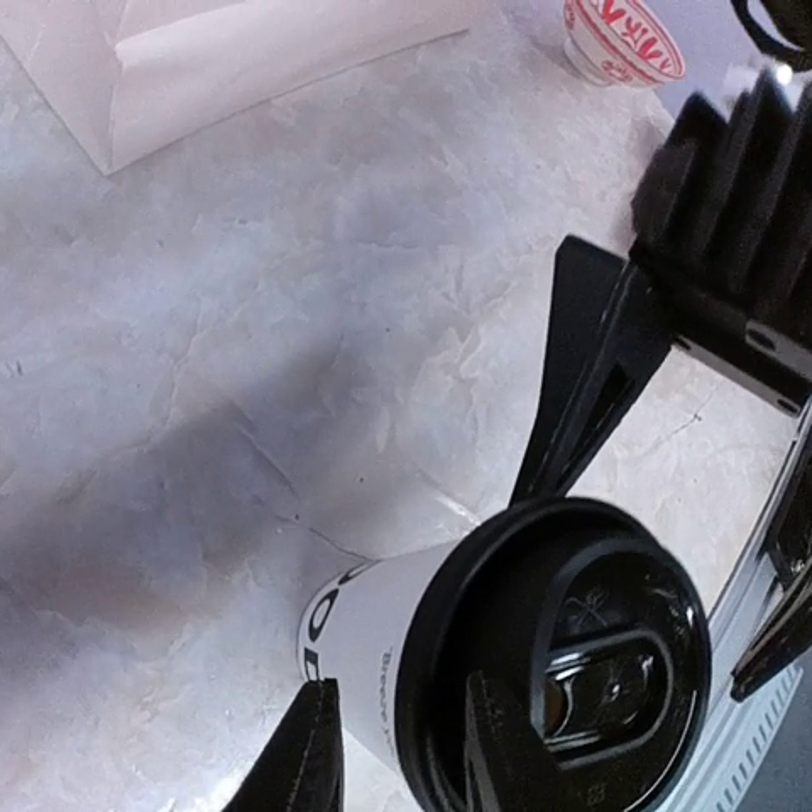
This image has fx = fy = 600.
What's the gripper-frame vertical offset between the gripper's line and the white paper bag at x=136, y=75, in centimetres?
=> up 11.4 centimetres
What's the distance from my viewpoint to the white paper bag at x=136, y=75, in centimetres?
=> 16.7 centimetres
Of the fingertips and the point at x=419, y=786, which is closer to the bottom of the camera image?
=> the point at x=419, y=786
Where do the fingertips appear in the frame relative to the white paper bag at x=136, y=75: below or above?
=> below
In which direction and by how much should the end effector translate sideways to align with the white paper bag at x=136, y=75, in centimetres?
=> left 8.8 centimetres
